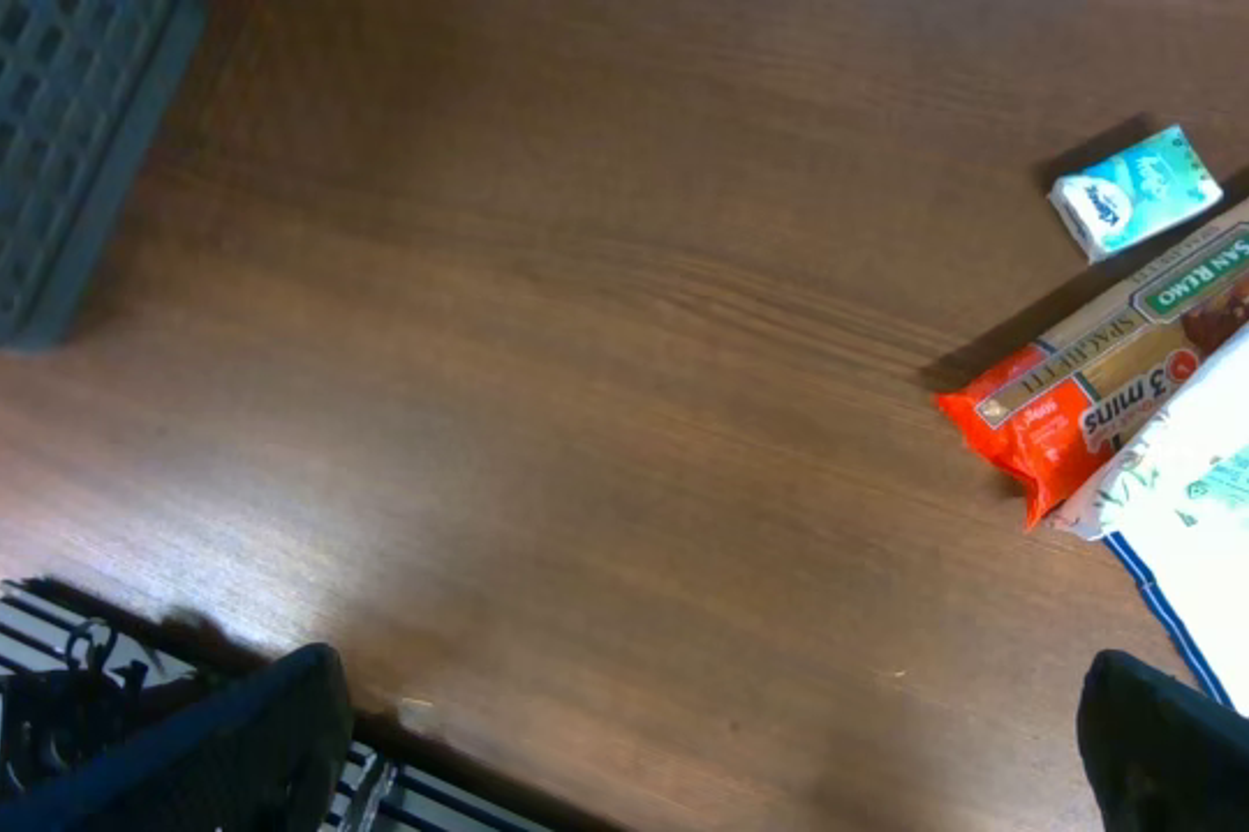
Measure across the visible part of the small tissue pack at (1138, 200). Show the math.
Real span ~ 5.3 cm
Edge pixels: (1115, 152), (1154, 234)
Span in pixels = sqrt((1154 - 1115)**2 + (234 - 152)**2) = 91 px
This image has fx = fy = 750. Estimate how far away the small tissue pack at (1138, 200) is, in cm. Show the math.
Distance = focal length * real span / span in pixels = 750 * 5.3 / 91 = 43.7 cm
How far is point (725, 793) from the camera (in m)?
0.445
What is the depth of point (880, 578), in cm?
44.7
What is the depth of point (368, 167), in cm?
56.0
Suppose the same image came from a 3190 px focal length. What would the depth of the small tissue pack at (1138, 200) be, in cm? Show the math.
Distance = focal length * real span / span in pixels = 3190 * 5.3 / 91 = 185.8 cm
